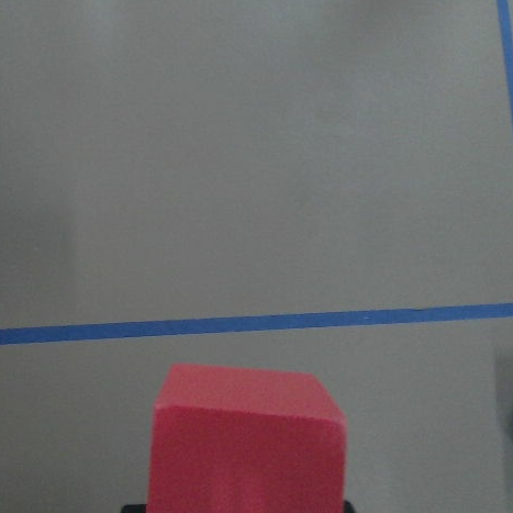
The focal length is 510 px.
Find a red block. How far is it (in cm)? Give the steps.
Position in the image: (248, 441)
Edge pixels: (153, 438), (345, 438)
Apparent size = 345 - 153 = 192 px
Real size ≈ 4.7 cm
Depth = focal length * real size / apparent size = 510 * 4.7 / 192 = 12.5 cm
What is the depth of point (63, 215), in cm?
33.7
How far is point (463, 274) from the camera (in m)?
0.367
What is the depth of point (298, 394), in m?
0.142
